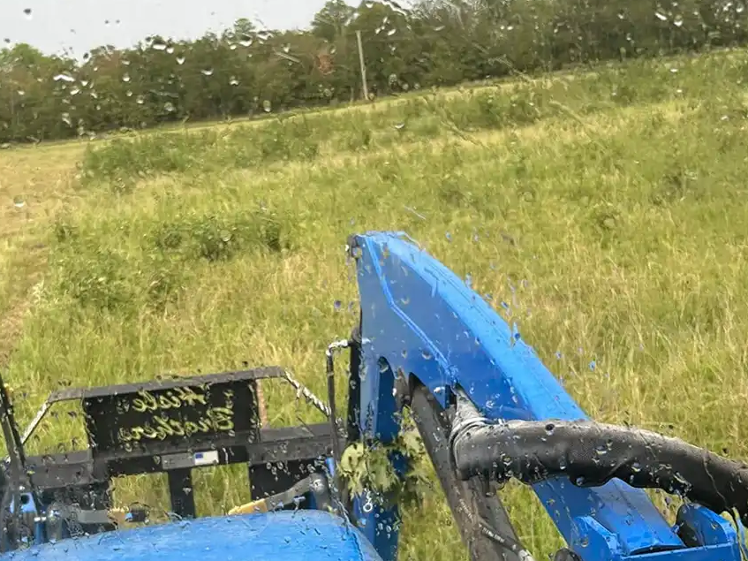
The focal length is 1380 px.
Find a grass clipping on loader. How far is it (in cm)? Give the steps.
Pixel: (387, 466)
Edge pixels: (340, 473), (421, 461)
Size in the image = √((421 − 340)² + (473 − 461)²) = 82 px
Actual size ≈ 26.2 cm
Distance = focal length × actual size ÷ size in the image = 1380 × 26.2 ÷ 82 = 440.9 cm
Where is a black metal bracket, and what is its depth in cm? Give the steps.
Pixel: (178, 436)
Edge pixels: (22, 441), (331, 426)
Size in the image = √((331 − 22)² + (441 − 426)²) = 309 px
Actual size ≈ 108.5 cm
Distance = focal length × actual size ÷ size in the image = 1380 × 108.5 ÷ 309 = 484.6 cm
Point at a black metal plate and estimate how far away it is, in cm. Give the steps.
Pixel: (171, 414)
Edge pixels: (85, 423), (256, 405)
Size in the image = √((256 − 85)² + (423 − 405)²) = 172 px
Actual size ≈ 60.2 cm
Distance = focal length × actual size ÷ size in the image = 1380 × 60.2 ÷ 172 = 483.0 cm
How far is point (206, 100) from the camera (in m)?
3.712
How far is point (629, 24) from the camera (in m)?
3.857
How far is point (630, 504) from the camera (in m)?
2.909
